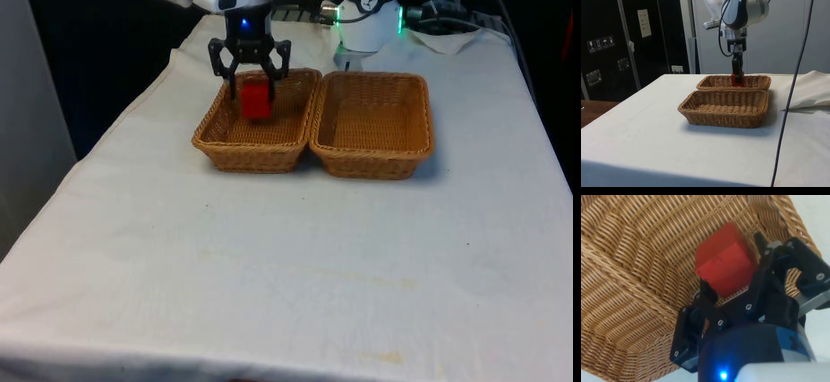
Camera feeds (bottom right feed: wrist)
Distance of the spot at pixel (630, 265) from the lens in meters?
0.269 m
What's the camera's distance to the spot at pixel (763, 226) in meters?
0.294 m
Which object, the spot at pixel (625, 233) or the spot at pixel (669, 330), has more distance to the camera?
The spot at pixel (669, 330)
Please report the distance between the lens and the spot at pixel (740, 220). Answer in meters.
0.286 m
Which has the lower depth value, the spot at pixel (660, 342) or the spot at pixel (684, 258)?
The spot at pixel (684, 258)
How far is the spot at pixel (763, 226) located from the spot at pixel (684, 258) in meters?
0.107 m
